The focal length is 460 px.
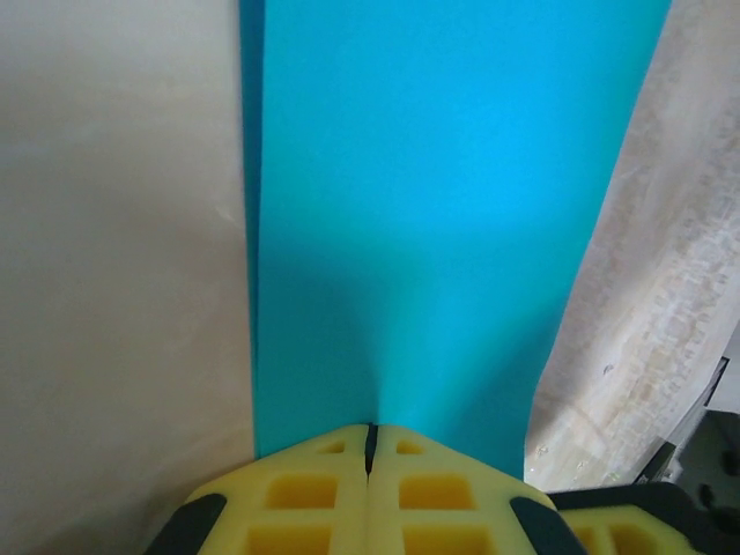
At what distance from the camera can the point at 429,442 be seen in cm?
8.0

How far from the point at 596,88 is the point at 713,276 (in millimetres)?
244

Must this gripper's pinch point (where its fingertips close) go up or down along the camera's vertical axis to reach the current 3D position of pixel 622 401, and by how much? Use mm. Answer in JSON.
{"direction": "down", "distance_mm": 24}

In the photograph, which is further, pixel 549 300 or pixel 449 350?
pixel 549 300

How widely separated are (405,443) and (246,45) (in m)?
0.067

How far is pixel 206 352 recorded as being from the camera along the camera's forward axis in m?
0.057

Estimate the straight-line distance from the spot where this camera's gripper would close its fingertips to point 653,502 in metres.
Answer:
0.081

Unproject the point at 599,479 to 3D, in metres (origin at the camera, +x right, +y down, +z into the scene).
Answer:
(0.151, 0.126, 0.286)

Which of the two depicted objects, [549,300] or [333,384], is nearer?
[333,384]

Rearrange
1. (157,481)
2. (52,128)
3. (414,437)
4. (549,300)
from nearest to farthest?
(52,128) < (157,481) < (414,437) < (549,300)

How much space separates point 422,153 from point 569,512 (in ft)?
0.352

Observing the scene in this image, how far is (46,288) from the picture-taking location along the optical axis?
0.138ft

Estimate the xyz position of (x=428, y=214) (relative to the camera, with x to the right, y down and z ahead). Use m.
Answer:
(0.010, -0.010, 0.067)

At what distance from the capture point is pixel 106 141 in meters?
0.041

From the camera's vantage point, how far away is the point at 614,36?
0.080 metres

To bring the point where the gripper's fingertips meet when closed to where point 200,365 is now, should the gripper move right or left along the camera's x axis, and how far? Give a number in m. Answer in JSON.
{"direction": "left", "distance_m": 0.021}

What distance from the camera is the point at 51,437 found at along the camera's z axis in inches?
1.90

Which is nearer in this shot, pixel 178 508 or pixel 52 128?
pixel 52 128

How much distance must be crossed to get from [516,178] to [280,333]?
1.90 inches

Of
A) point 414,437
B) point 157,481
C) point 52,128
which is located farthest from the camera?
point 414,437

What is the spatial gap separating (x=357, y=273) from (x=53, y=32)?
4.0 centimetres

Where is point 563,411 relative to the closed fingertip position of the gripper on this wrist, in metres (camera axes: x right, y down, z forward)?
(0.068, 0.010, 0.062)

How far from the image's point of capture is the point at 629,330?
0.170 meters

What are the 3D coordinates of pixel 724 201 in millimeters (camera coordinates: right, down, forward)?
(160, -35, 199)

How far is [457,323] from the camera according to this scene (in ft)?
0.277

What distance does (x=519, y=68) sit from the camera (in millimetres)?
66

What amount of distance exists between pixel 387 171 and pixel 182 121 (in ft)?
0.088
